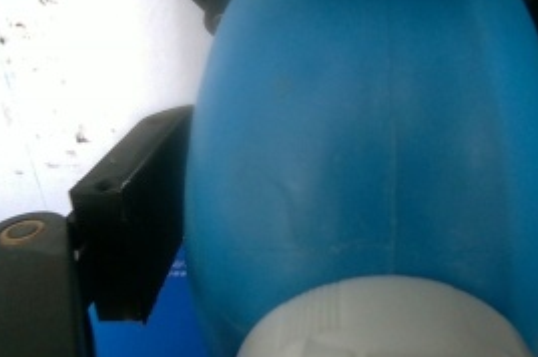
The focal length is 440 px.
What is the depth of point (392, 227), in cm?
6.0
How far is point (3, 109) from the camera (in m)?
0.283
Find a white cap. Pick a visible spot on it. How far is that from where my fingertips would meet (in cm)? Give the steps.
Where the fingertips would meet: at (340, 145), depth ≈ 11.2 cm
White cap: at (380, 317), depth ≈ 5.3 cm
Forward = object depth - fingertip depth = 5.3 - 11.2 = -5.9 cm
Right of the fingertips ≈ -0.1 cm
Down from the fingertips ≈ 1.8 cm
Distance = √(forward² + right² + down²) = √((-5.9)² + (-0.1)² + 1.8²) = 6.2 cm
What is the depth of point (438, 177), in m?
0.061
